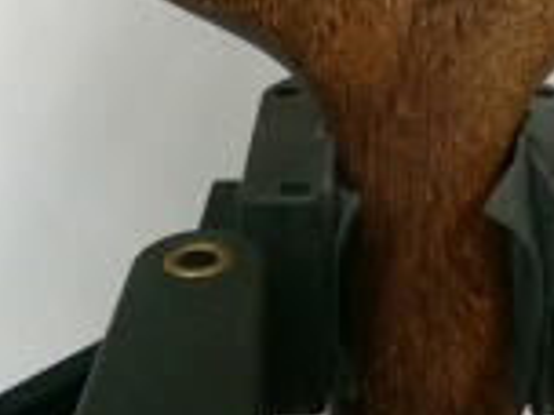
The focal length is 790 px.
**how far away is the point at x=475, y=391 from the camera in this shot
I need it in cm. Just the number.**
8.4

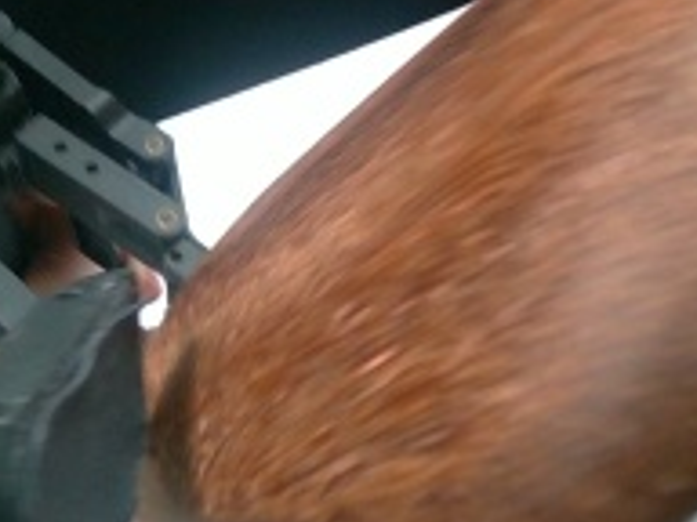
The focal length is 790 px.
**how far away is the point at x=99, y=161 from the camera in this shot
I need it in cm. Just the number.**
19.0

